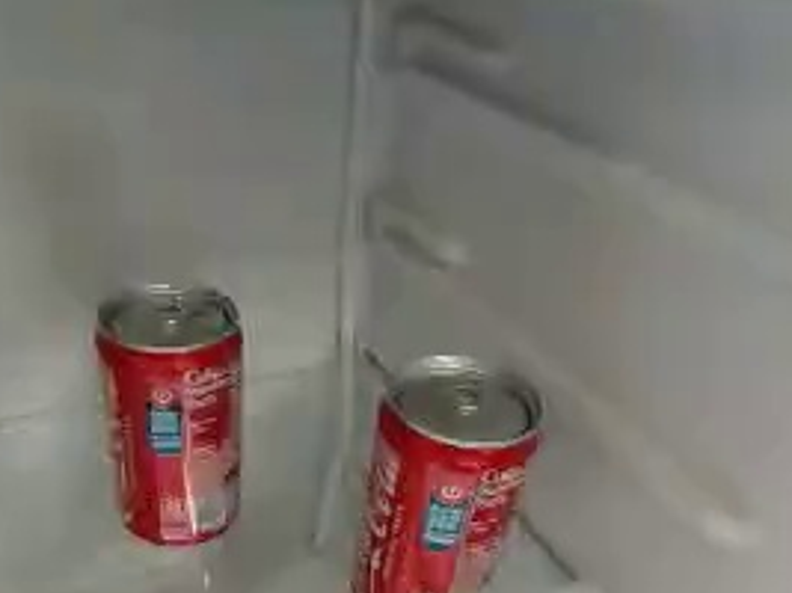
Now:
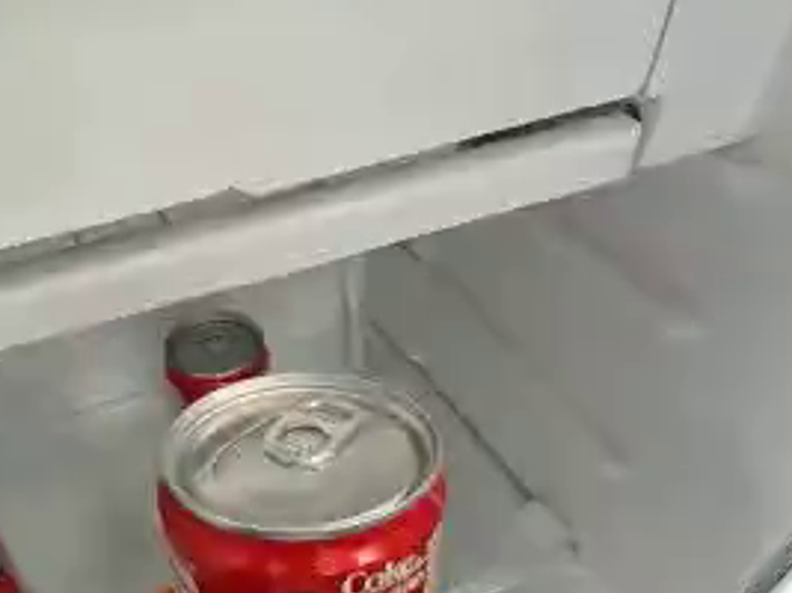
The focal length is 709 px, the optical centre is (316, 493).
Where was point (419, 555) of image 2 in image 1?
moved
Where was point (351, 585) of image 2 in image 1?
moved
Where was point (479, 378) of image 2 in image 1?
hidden
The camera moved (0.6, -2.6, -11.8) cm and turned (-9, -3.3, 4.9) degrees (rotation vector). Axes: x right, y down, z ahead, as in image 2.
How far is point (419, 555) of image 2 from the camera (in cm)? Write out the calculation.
Same point in image 1: it moved, so can't triangulate
Depth ≈ 12.5 cm
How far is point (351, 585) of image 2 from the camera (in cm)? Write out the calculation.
Same point in image 1: it moved, so can't triangulate
Depth ≈ 12.0 cm
